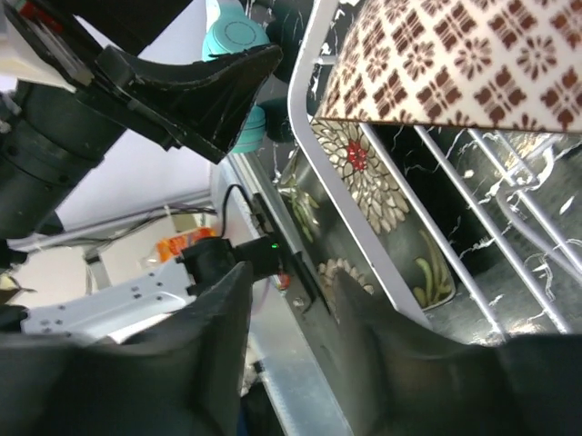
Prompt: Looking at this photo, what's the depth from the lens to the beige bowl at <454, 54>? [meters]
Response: The depth is 0.085 m.

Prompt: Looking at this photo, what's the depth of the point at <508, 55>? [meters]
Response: The depth is 0.080 m.

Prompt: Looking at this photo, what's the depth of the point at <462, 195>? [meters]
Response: The depth is 0.243 m.

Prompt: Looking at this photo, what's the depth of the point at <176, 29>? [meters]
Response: The depth is 0.517 m.

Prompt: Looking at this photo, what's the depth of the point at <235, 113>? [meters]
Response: The depth is 0.231 m.

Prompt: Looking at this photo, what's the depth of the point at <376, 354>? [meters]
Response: The depth is 0.066 m.

